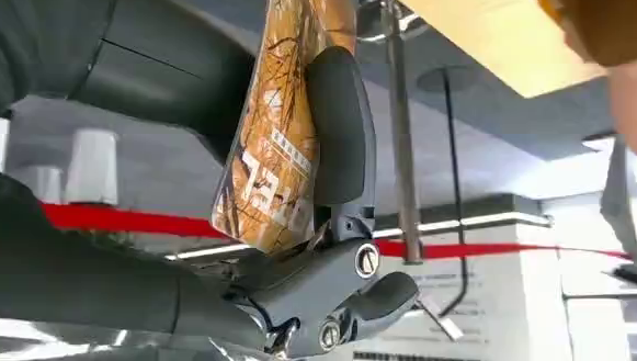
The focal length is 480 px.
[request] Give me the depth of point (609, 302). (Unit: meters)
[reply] approx. 4.38 meters
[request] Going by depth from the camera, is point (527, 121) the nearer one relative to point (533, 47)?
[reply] no
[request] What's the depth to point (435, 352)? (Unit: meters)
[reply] approx. 4.69 meters
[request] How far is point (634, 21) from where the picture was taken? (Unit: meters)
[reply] approx. 0.19 meters
